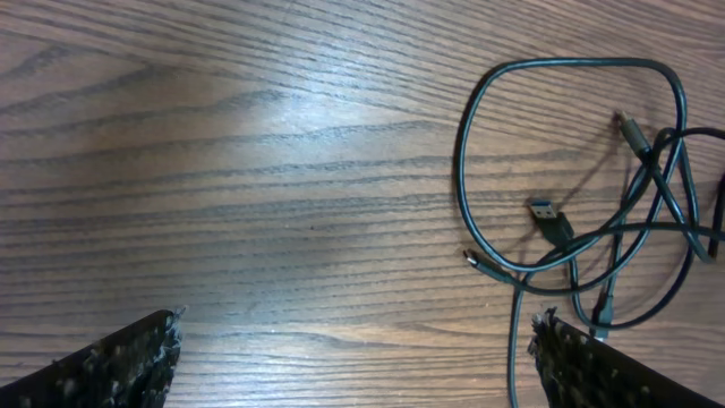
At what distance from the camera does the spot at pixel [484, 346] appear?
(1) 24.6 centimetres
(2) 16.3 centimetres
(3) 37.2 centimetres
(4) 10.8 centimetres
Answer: 1
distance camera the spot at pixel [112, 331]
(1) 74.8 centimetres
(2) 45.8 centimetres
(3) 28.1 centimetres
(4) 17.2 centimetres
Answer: 4
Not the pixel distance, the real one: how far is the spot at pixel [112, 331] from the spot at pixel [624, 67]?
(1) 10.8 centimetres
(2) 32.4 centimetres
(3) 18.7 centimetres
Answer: 2
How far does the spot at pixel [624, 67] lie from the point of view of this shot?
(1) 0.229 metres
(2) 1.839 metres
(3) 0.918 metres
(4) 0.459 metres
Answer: 1
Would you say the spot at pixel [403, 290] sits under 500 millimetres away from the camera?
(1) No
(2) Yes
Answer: 2
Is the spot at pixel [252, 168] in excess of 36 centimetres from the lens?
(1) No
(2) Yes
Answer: 1
